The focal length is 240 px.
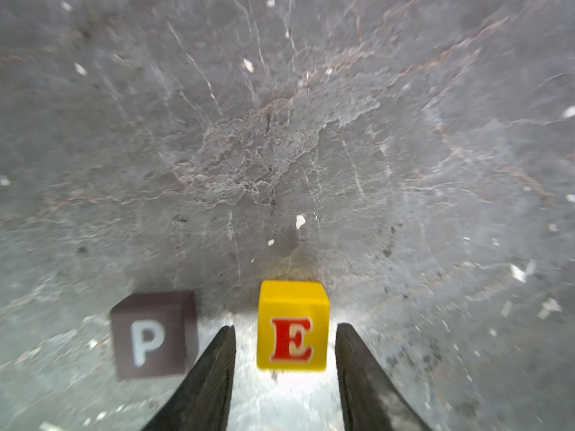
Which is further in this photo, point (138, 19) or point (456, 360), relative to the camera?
point (456, 360)

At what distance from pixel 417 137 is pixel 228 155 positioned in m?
0.090

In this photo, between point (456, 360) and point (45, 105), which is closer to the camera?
point (45, 105)

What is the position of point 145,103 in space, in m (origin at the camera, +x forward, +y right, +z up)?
(0.108, -0.065, 0.048)

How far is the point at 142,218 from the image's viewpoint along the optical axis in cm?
11.4

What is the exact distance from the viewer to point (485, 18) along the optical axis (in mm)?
110

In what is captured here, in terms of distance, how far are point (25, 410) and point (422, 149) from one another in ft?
0.750

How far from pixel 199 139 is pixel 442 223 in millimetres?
123

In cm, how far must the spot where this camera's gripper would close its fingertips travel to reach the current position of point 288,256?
3.5

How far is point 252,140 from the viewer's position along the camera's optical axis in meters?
0.112

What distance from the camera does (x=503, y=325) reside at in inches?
4.98

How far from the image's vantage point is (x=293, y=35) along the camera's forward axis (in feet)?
0.352

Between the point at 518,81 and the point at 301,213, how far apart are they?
11.9 cm

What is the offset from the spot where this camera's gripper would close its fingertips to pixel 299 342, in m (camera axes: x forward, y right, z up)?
(0.002, 0.005, -0.001)

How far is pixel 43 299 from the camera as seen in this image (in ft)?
0.380

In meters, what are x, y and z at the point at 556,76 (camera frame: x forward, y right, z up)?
(0.114, 0.129, 0.063)

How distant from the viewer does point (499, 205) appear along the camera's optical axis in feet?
0.392

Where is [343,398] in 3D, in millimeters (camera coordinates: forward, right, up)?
(90, 20, -62)

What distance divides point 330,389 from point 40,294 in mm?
149

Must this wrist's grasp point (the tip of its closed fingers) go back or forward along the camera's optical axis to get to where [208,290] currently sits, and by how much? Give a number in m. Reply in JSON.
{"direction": "forward", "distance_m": 0.022}

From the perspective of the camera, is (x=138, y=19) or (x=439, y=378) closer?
(x=138, y=19)

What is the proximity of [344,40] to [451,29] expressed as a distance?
5.1cm

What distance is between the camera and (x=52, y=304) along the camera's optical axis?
11.6cm

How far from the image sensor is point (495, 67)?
0.369ft

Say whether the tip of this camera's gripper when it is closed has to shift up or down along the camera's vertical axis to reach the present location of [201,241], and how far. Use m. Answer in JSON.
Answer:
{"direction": "up", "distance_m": 0.035}
